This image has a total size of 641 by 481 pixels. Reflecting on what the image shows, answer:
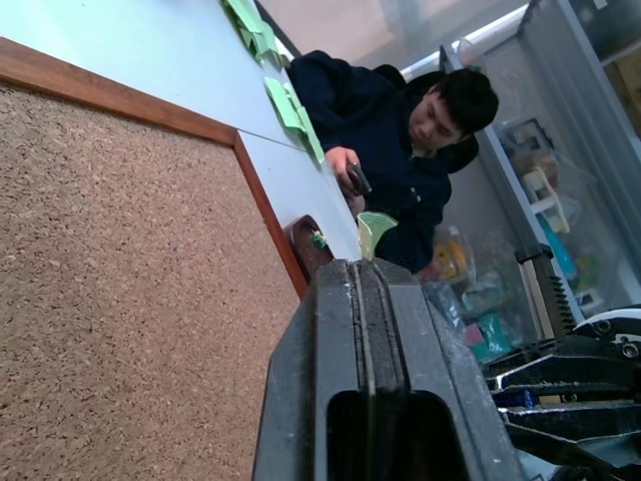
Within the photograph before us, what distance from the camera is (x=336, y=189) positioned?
630mm

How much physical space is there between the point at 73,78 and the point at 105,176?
0.045 m

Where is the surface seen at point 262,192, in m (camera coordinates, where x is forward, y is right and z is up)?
(0.305, -0.044, 0.039)

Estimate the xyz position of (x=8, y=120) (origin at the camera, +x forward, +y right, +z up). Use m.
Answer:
(0.130, -0.105, 0.041)

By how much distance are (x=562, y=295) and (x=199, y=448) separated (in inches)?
6.51

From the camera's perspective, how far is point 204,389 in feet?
0.530

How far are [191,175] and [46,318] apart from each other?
0.125 meters

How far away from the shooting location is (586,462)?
3.88 inches

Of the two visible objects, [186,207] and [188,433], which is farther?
[186,207]

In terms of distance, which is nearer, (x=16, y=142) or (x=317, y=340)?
(x=317, y=340)

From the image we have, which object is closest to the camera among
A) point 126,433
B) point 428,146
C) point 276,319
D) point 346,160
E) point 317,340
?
point 317,340

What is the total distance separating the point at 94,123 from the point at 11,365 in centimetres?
10.8

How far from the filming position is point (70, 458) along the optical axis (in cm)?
10.5

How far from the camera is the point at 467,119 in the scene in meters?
0.925

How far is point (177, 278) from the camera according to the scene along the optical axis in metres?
0.175

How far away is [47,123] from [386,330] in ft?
0.490

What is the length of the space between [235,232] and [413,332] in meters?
0.193

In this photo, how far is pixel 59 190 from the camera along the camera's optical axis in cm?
13.7

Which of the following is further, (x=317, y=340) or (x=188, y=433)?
(x=188, y=433)

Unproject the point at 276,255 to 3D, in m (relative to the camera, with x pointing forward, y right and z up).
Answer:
(0.287, -0.032, -0.009)

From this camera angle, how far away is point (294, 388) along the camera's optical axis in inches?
2.43

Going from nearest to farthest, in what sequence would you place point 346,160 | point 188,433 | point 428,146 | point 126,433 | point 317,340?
point 317,340
point 126,433
point 188,433
point 346,160
point 428,146

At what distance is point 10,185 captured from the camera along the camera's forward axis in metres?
0.122
